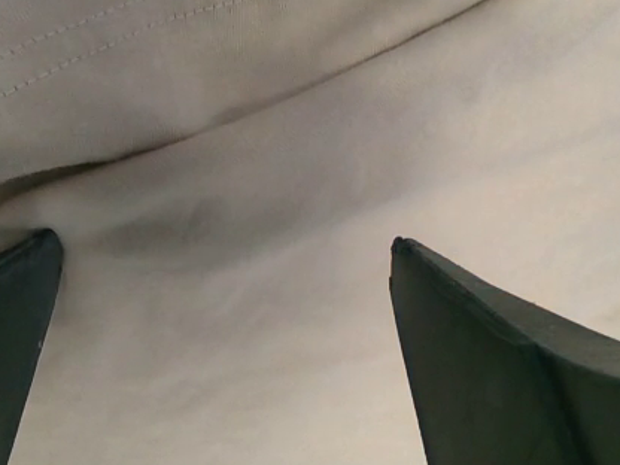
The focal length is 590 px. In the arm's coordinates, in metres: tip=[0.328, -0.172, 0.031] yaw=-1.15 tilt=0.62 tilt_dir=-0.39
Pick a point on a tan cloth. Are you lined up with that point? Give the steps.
Tan cloth: at (240, 96)
Going straight down, the gripper lands at: (201, 224)
Offset right in the image ≈ 0.013 m
Offset up in the image ≈ 0.034 m
Image right, in the arm's axes = (cos(yaw), sin(yaw)) = (cos(-1.15), sin(-1.15)) = (0.408, -0.913)
Image up, in the arm's axes = (-sin(yaw), cos(yaw)) = (0.913, 0.408)
Move = offset right × image right + offset up × image up = 0.013 × (0.408, -0.913) + 0.034 × (0.913, 0.408) = (0.036, 0.002) m
New position = tip + move = (0.328, -0.172) + (0.036, 0.002) = (0.364, -0.170) m
Distance to move = √(0.036² + 0.002²) = 0.036 m
Lined up (within 0.02 m)? 0.036 ≥ 0.02, so no
